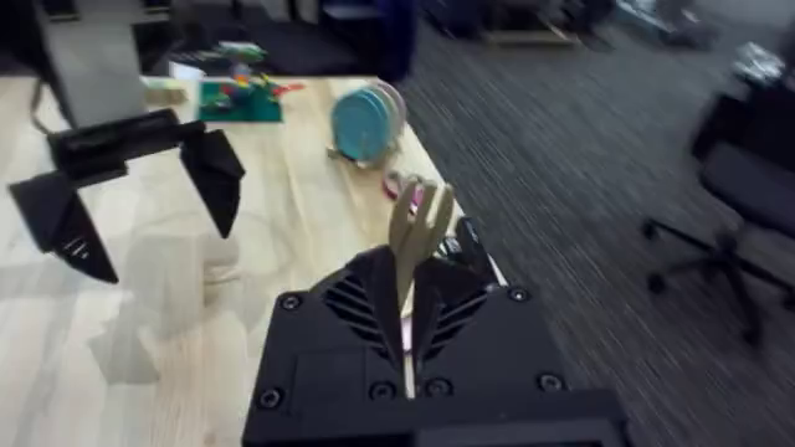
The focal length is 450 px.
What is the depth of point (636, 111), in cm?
315.2
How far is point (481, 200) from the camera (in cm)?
212.7
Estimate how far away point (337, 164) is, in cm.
79.9
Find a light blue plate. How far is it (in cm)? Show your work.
Position in the image: (360, 113)
Edges: (360, 90), (360, 160)
Span in pixels = 160 - 90 = 70 px
True span ≈ 12.1 cm
Distance = focal length · true span / span in pixels = 450 · 12.1 / 70 = 77.8 cm
